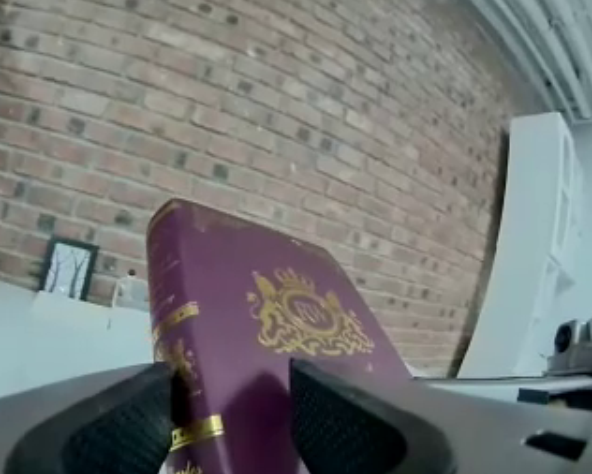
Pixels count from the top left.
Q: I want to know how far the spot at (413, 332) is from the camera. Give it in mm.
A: 1115
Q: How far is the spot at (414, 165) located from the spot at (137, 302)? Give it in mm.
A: 985
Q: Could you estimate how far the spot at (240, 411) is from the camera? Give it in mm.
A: 107
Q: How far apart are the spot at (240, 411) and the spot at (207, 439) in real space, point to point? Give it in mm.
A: 18
